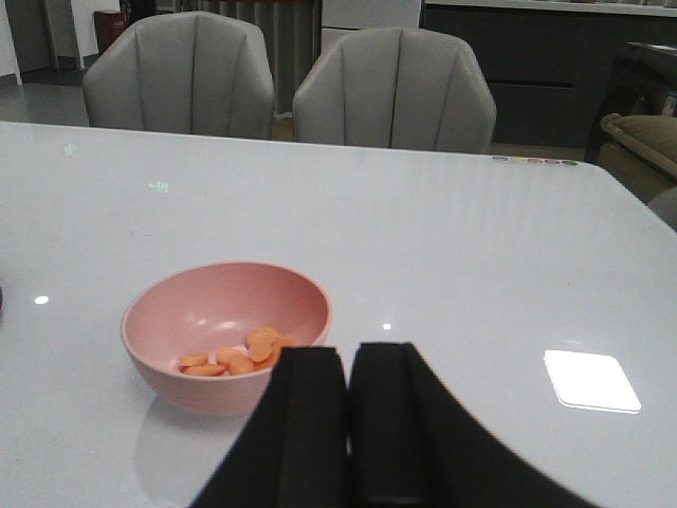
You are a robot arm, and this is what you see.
Prompt: Give me the depth of the spot at pixel (67,492). Give it in millimeters.
Response: 289 millimeters

Prompt: Distance from camera: which is greater, the spot at pixel (661,104) or the spot at pixel (91,176)?
Response: The spot at pixel (661,104)

Prompt: From the camera, how far is the spot at pixel (626,130), in millimeters?
Response: 1516 millimeters

